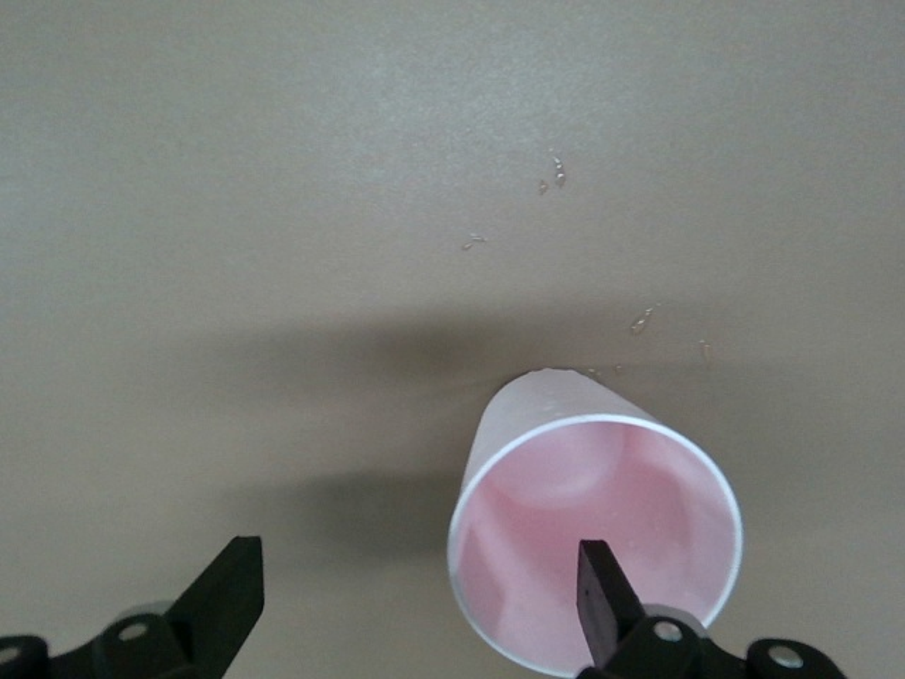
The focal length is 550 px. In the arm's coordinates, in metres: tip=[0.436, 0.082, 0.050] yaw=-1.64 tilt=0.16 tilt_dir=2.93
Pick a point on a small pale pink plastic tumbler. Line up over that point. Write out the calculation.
Small pale pink plastic tumbler: at (570, 466)
Spot straight below the gripper: (434, 465)
Error right in the image ≈ 0.054 m
Error up in the image ≈ 0.001 m
Image right, in the arm's axes = (cos(yaw), sin(yaw)) = (cos(-1.64), sin(-1.64)) = (-0.069, -0.998)
Image up, in the arm's axes = (-sin(yaw), cos(yaw)) = (0.998, -0.069)
Move = error right * image right + error up * image up = 0.054 * (-0.069, -0.998) + 0.001 * (0.998, -0.069) = (-0.003, -0.054) m
New position = tip + move = (0.436, 0.082) + (-0.003, -0.054) = (0.433, 0.028) m
Distance to move = sqrt((-0.003)^2 + (-0.054)^2) = 0.054 m
Lined up before the move (within 0.02 m)? 0.054 >= 0.02, so no
